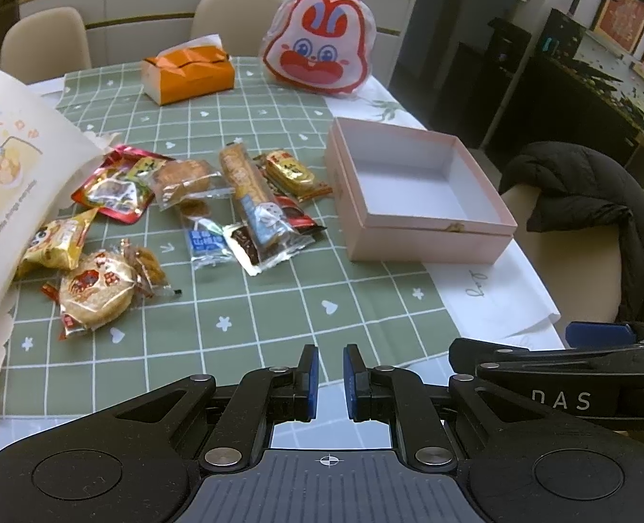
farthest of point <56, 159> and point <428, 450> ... point <56, 159>
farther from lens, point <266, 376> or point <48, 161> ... point <48, 161>
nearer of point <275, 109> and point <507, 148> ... point <275, 109>
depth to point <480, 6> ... 211 cm
